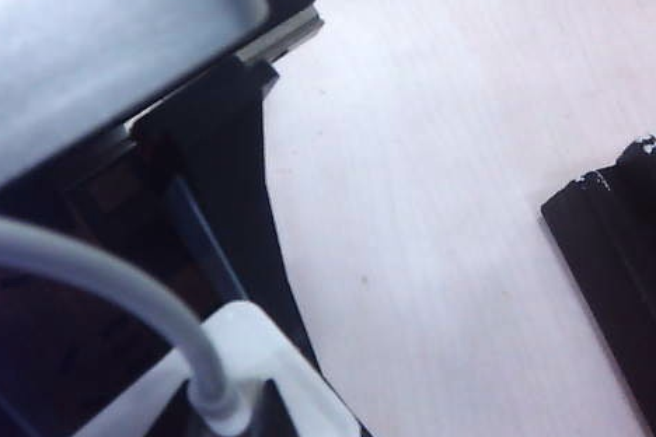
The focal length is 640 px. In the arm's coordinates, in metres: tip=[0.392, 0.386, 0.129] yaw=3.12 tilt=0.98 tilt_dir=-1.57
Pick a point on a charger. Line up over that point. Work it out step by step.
Charger: pixel (314, 415)
Spot straight below the gripper: (226, 402)
Error right in the picture ≈ 0.013 m
Error up in the picture ≈ -0.001 m
Picture right, in the arm's axes = (cos(yaw), sin(yaw)) = (cos(3.12), sin(3.12)) = (-1.000, 0.022)
Picture up, in the arm's axes = (-sin(yaw), cos(yaw)) = (-0.022, -1.000)
Move = error right × picture right + error up × picture up = 0.013 × (-1.000, 0.022) + (-0.001) × (-0.022, -1.000) = (-0.013, 0.001) m
Target = tip + move = (0.392, 0.386) + (-0.013, 0.001) = (0.379, 0.387) m
Length of the move = √((-0.013)² + 0.001²) = 0.013 m
Already lined up (within 0.02 m)? 0.013 < 0.02, so yes
